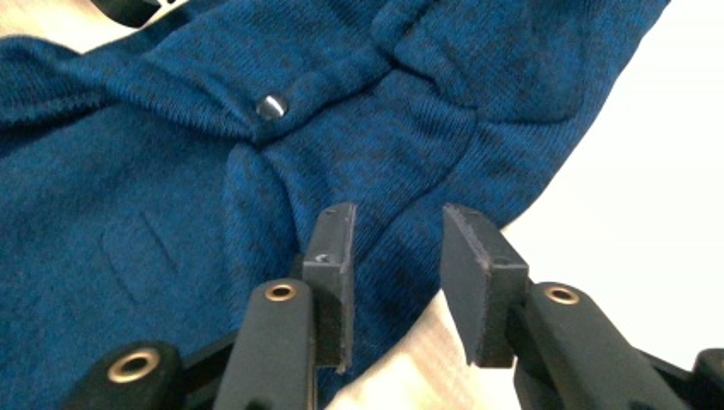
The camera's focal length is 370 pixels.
Is the spot at pixel (369, 190) or the spot at pixel (260, 82) the nearer one?
[a] the spot at pixel (260, 82)
[b] the spot at pixel (369, 190)
=> b
Find which of the spot at pixel (408, 313) and the small button at (268, 106) lies farther from the camera.
[a] the small button at (268, 106)
[b] the spot at pixel (408, 313)
=> a
Now determine: the spot at pixel (41, 123) or the spot at pixel (432, 173), which is farther from the camera?
[a] the spot at pixel (41, 123)
[b] the spot at pixel (432, 173)
=> a
What's the depth of the spot at pixel (513, 94) in this frame?
[a] 15.9cm
[b] 11.3cm
=> a
Give me the range from the camera to the spot at pixel (567, 48).
[a] 10.4cm
[b] 16.9cm
=> b
What is the Euclidean distance between the small button at (268, 106) and the spot at pixel (408, 313)?
[a] 10.7cm
[b] 19.9cm
=> a
